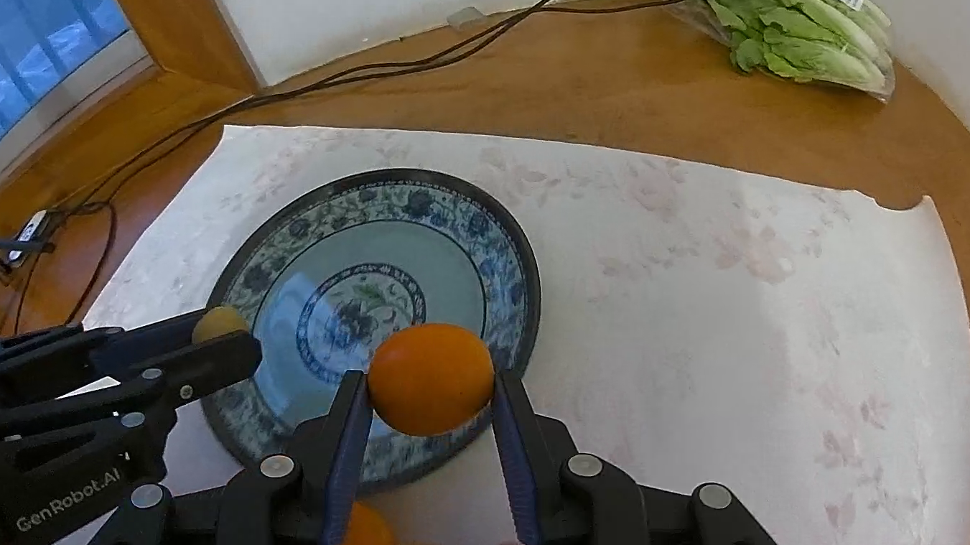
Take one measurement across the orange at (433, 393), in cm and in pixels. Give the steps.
Real span ≈ 3.0 cm
Endpoints: (420, 325), (441, 433)
Span in the image = √((441 − 420)² + (433 − 325)²) = 110 px
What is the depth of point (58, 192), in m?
0.467
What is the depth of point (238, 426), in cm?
18.4
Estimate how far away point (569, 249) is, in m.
0.213
